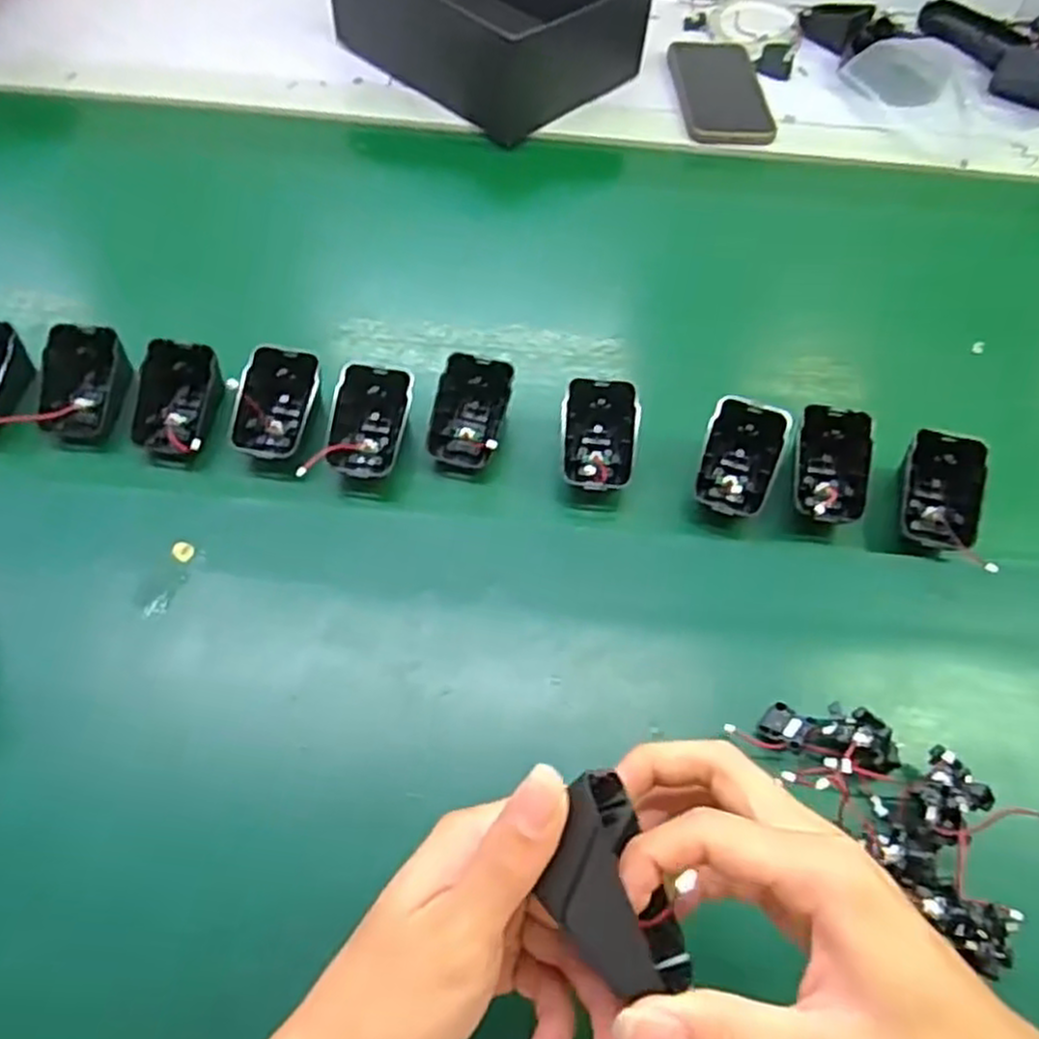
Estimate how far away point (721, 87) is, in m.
0.696
